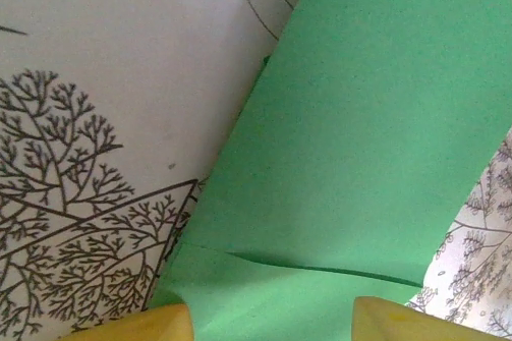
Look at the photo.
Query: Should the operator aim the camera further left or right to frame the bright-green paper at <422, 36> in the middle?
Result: Right
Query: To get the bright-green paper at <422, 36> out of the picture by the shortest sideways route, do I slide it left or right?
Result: Right
